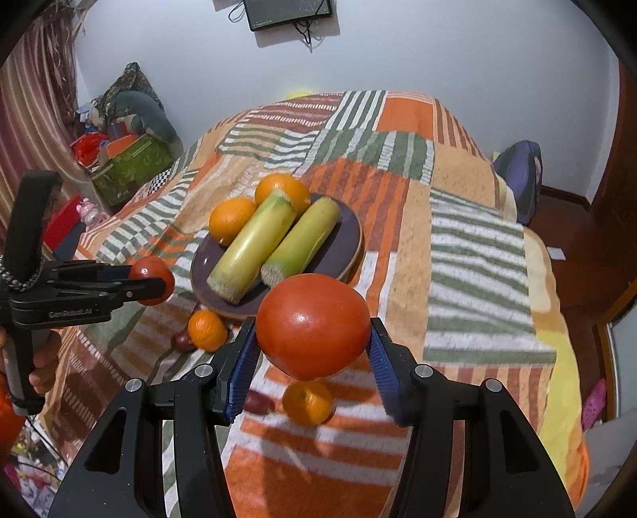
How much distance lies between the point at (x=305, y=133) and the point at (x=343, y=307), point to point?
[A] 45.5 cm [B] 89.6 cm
A
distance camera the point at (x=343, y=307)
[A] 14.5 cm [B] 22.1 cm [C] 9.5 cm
C
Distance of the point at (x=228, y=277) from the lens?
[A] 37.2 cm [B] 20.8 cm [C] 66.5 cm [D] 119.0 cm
B
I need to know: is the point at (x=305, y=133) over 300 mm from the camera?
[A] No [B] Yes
B
